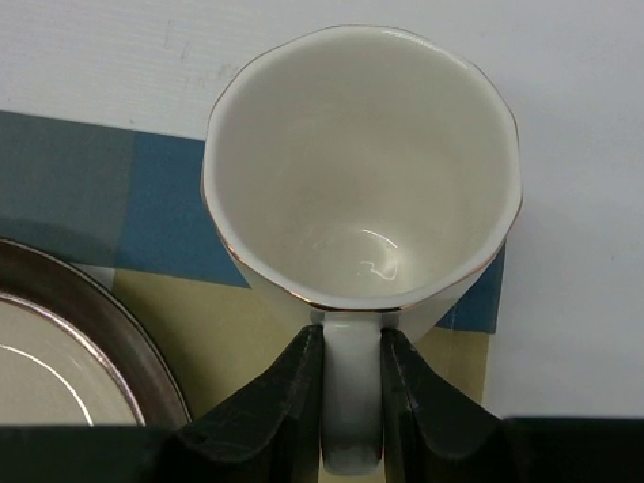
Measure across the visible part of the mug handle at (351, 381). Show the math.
Physical span ≈ 3.6 cm
Edges: (351, 320), (351, 474)
Span in pixels = 474 - 320 = 154 px
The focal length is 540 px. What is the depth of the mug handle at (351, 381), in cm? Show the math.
Distance = focal length * physical span / span in pixels = 540 * 3.6 / 154 = 12.6 cm
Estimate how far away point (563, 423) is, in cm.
3.4
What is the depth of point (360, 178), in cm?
17.8
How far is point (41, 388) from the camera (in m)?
0.230
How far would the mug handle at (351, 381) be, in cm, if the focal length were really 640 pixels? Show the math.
Distance = focal length * physical span / span in pixels = 640 * 3.6 / 154 = 15.0 cm
